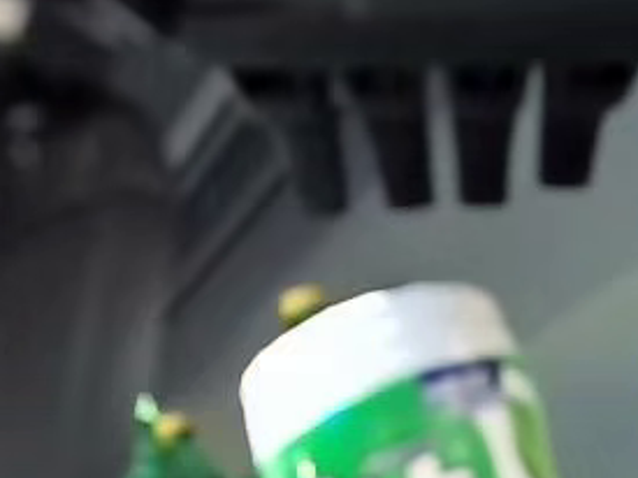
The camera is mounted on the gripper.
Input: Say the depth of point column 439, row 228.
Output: 19.7 in
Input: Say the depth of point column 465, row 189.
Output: 4.7 in
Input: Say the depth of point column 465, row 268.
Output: 18.4 in
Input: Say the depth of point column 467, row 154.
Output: 4.3 in
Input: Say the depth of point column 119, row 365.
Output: 3.8 in
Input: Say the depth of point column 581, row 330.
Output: 14.7 in
